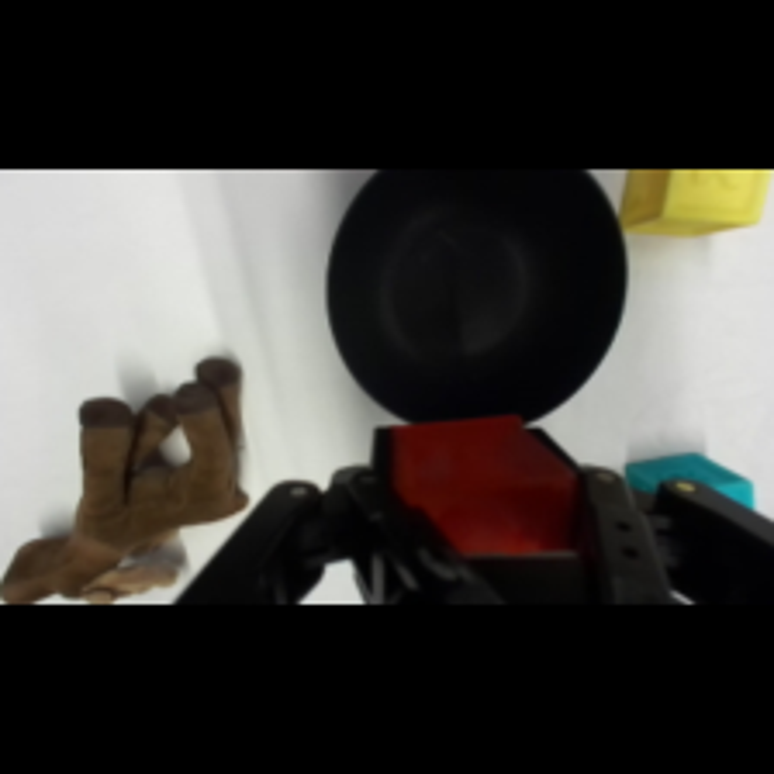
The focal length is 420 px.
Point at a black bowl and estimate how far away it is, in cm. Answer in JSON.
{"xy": [454, 295], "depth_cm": 30.5}
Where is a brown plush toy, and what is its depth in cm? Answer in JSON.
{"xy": [133, 502], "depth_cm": 29.3}
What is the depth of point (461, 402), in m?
0.288
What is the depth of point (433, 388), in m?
0.298
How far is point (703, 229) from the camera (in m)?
0.267
